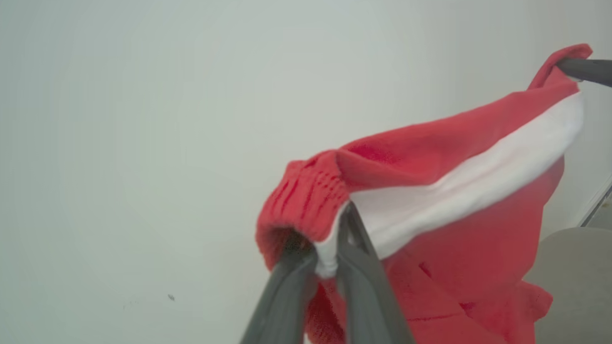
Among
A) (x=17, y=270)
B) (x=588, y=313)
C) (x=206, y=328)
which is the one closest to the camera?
(x=17, y=270)

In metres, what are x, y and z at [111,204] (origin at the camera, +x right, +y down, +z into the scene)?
(-0.192, 0.032, 0.305)

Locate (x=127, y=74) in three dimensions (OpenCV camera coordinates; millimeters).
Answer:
(-173, -94, 309)

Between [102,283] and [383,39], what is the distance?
477 millimetres

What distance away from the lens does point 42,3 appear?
282 mm

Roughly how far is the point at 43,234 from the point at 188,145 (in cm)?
15.4

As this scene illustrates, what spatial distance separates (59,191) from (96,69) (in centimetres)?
11.8

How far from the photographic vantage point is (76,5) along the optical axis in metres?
0.293

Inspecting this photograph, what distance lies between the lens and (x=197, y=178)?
0.345m

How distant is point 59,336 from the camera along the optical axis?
281 millimetres

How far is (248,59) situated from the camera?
37.2 centimetres

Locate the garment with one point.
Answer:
(460, 236)

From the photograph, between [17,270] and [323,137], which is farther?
[323,137]

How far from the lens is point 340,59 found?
434 millimetres

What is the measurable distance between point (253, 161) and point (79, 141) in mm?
171

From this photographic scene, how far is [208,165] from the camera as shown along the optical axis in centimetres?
35.0

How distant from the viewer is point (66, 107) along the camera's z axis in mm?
287

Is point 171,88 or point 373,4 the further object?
point 373,4
